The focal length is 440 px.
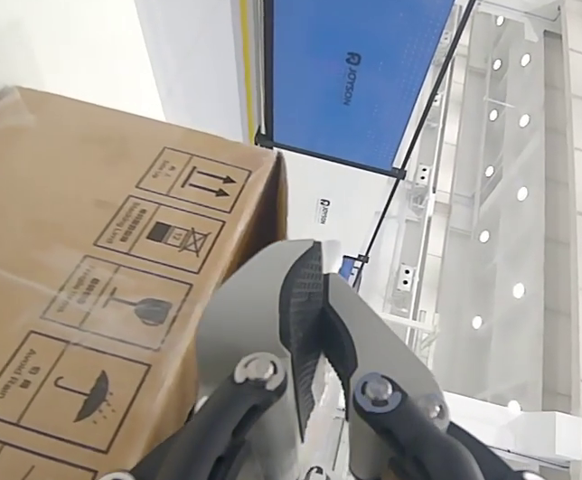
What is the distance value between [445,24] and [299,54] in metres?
0.857

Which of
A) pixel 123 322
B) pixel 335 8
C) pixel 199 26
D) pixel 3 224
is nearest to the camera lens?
pixel 123 322

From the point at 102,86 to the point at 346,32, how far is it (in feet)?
7.894

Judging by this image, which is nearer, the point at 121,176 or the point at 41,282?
the point at 41,282

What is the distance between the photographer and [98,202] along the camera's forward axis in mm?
208

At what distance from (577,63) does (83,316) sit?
12.757 meters

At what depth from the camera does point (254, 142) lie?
335.1 cm

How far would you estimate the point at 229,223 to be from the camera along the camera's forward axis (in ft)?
0.683

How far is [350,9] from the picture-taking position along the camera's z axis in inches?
92.73

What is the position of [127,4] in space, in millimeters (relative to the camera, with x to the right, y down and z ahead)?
(-128, -184, 356)

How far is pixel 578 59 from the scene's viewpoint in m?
10.046

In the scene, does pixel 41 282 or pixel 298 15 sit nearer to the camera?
pixel 41 282

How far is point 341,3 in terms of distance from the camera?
92.38 inches

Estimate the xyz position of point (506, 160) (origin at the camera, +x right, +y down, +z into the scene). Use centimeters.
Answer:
(539.0, -200.5, 1061.2)

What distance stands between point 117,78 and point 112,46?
24 mm

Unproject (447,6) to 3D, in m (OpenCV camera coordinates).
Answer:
(0.785, -1.175, 2.190)

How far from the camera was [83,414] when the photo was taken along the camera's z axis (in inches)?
5.76

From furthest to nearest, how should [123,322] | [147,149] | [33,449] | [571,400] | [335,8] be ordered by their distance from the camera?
[571,400], [335,8], [147,149], [123,322], [33,449]

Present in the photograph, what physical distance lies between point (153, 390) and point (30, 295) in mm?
65

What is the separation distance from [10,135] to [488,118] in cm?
1241.6

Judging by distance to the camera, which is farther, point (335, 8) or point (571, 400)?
point (571, 400)

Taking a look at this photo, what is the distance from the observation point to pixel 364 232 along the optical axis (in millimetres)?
4052

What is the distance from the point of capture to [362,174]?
11.158 feet
